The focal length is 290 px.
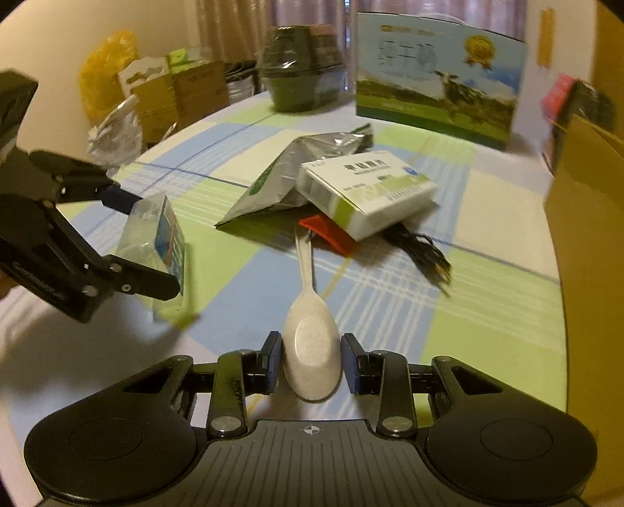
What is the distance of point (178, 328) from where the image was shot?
18.8cm

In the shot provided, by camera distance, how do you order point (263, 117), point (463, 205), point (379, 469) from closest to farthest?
point (379, 469)
point (463, 205)
point (263, 117)

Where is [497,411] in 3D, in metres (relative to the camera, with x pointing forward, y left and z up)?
(0.054, -0.045, -0.035)

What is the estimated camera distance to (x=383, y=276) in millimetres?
216

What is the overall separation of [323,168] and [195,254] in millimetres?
131

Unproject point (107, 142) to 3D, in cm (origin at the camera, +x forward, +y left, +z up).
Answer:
(86.1, 79.6, 49.4)

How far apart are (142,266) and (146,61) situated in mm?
1554

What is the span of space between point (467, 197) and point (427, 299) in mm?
164

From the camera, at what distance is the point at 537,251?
22.6 centimetres

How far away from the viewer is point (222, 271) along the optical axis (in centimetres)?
22.6

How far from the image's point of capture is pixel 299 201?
9.25 inches

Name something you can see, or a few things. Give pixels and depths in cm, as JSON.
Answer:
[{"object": "yellow bag", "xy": [103, 74], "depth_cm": 91.2}, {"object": "spoon", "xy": [310, 335], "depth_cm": 14.2}]

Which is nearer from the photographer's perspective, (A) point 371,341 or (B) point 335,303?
(A) point 371,341

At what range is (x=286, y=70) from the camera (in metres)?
0.418

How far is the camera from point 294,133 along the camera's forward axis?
42.6 cm

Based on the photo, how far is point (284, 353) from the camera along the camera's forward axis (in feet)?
0.463

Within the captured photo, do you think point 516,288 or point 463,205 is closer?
point 516,288

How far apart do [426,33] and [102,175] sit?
0.467 m
